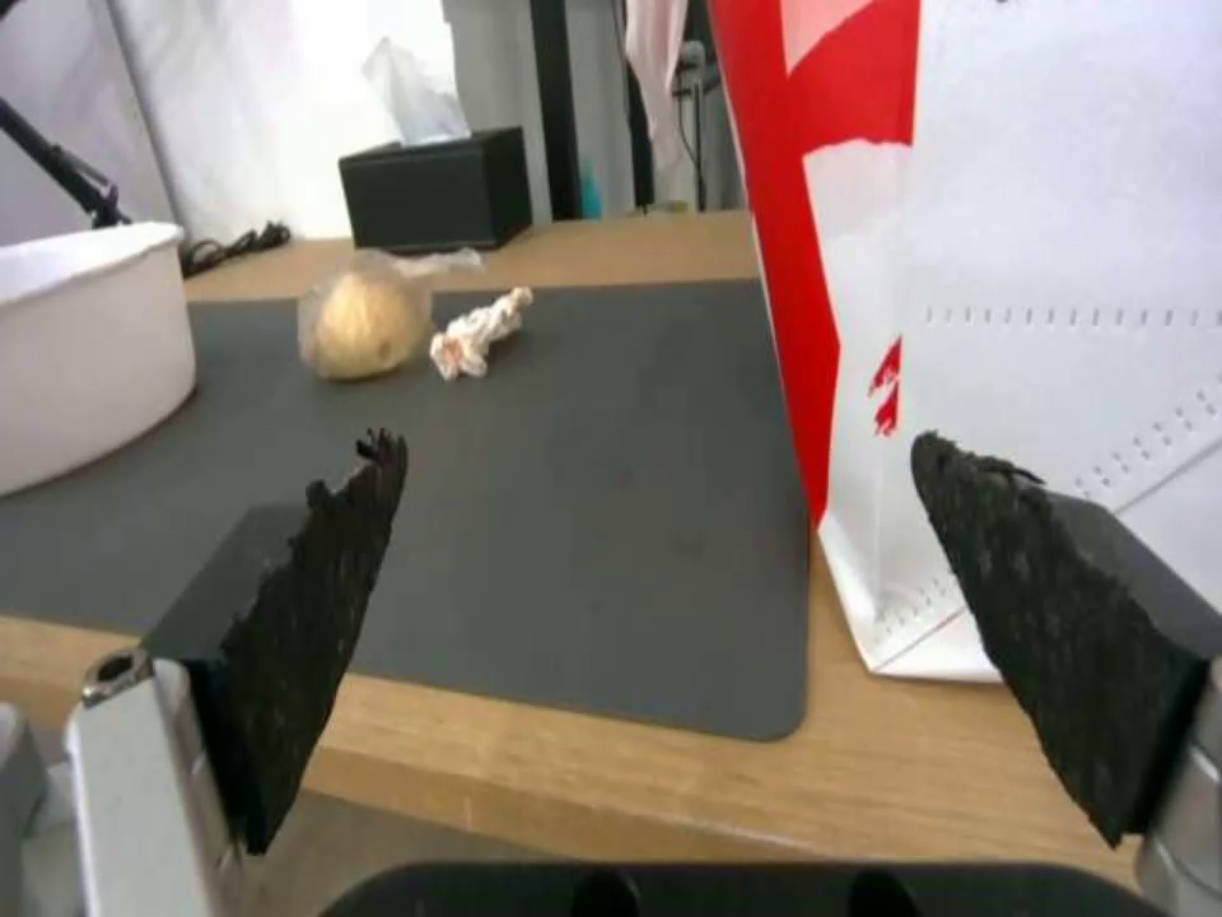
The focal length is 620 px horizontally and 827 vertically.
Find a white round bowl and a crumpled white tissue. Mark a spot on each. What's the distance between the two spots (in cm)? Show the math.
White round bowl: at (77, 345), depth: about 37.7 cm
Crumpled white tissue: at (481, 331), depth: about 44.0 cm
Offset across the image: about 23.7 cm
Depth offset = 44.0 - 37.7 = 6.3 cm
Straight-line distance = sqrt(offset across the image^2 + depth offset^2) = sqrt(23.7^2 + 6.3^2) = 24.5 cm
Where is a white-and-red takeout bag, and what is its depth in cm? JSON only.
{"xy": [1020, 255], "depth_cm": 16.1}
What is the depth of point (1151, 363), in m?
0.159
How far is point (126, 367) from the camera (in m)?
0.406
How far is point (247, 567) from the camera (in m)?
0.082
